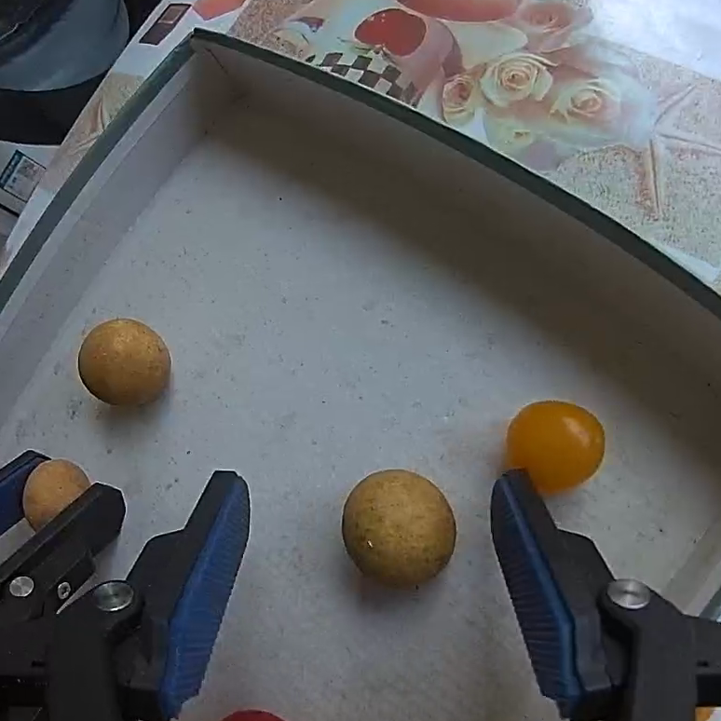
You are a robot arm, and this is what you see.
is the yellow round fruit located at [394, 522] thinner than 1 centimeter across
Return a boolean.
False
What distance separates the tray located at [359, 287] from the round yellow-brown fruit located at [58, 480]? Tell me briefly.
Best guess: 10.7 centimeters.
From the camera, how far is the yellow round fruit located at [394, 522]? Answer in a sentence.
The yellow round fruit located at [394, 522] sits about 11.7 centimeters away.
Estimate the distance from the camera to the tray. Tell me briefly.
15.8 centimeters.
Give the 3D distance separating the yellow round fruit located at [394, 522] and the yellow tomato located at [555, 442]. Answer in a sentence.
It's about 3.9 centimeters.
